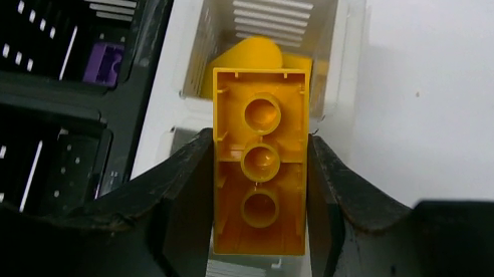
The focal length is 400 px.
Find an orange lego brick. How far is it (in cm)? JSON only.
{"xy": [260, 133], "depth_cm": 13.1}
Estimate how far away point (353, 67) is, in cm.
21.4
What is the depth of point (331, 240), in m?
0.072
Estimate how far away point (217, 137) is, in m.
0.134
